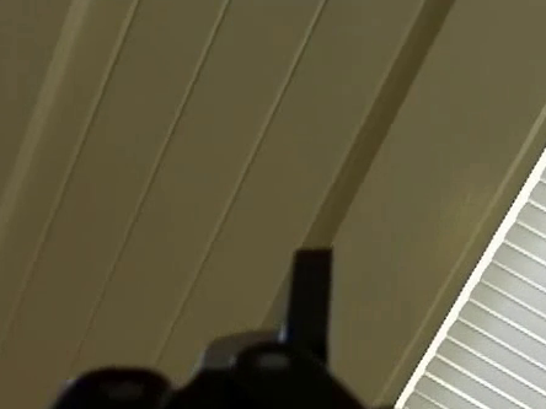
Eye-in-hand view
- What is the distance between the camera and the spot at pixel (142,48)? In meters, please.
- 0.887m or so.
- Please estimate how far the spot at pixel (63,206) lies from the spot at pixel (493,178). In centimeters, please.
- roughly 45.0cm
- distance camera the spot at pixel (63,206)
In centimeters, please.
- The depth is 96.1cm.
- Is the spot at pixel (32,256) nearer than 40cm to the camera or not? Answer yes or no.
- no
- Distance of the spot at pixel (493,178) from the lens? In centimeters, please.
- The depth is 77.0cm.
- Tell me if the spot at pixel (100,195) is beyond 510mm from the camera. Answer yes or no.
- yes
